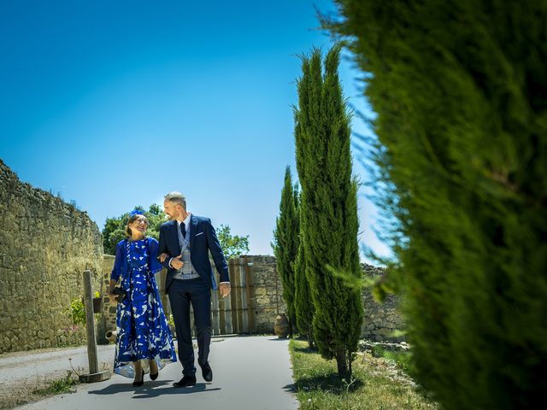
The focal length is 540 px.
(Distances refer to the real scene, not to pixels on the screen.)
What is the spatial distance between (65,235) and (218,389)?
12017mm

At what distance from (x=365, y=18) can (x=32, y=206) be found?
1396 cm

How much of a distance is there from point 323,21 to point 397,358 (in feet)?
4.16

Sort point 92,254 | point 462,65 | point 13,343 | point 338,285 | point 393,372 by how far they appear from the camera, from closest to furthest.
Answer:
point 462,65
point 338,285
point 393,372
point 13,343
point 92,254

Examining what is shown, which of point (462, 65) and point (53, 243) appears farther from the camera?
point (53, 243)

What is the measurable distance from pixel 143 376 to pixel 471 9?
5680 millimetres

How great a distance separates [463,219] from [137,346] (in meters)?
5.39

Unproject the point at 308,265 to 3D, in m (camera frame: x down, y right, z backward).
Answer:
(0.70, 0.41, -6.29)

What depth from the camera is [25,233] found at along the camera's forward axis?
44.2 feet

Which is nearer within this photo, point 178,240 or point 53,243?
point 178,240

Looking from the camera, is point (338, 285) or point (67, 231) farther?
point (67, 231)

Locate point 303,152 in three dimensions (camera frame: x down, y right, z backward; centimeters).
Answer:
(-63, 36, -648)

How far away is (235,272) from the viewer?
16.1 metres

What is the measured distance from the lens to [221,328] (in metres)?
15.9

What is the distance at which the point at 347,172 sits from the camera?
20.6ft

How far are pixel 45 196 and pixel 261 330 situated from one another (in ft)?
23.4

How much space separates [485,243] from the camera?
1.29 m

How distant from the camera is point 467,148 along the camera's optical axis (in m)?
1.28

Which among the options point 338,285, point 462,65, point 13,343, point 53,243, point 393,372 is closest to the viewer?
point 462,65

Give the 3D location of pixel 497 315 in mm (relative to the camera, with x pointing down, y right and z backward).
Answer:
(260, 526, -1280)

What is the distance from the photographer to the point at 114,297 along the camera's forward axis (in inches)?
245

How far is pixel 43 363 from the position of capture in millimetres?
9578

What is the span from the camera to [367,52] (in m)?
1.65
